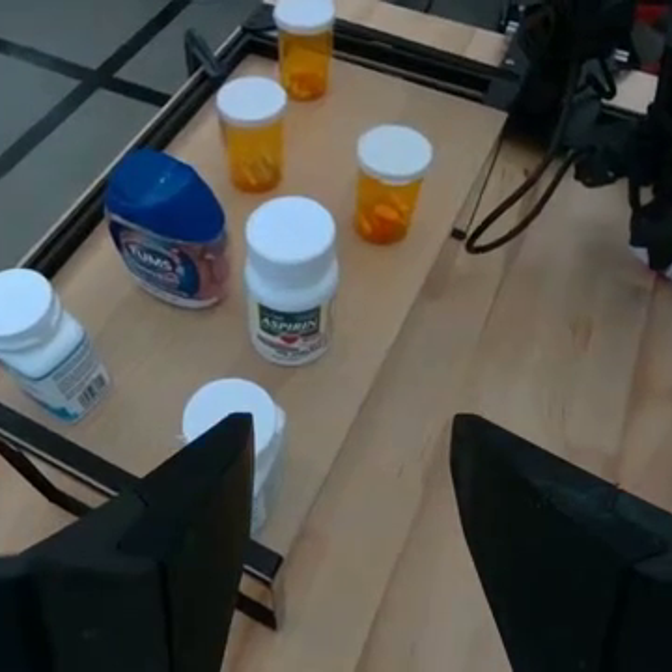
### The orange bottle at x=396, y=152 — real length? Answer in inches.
2.9 inches

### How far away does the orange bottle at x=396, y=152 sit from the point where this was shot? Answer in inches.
14.2 inches

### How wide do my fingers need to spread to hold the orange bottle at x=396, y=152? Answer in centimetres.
3.7 centimetres

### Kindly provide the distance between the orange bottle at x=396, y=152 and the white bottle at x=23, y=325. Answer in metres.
0.229 metres

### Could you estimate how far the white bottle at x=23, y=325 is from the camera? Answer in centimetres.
27.3 centimetres

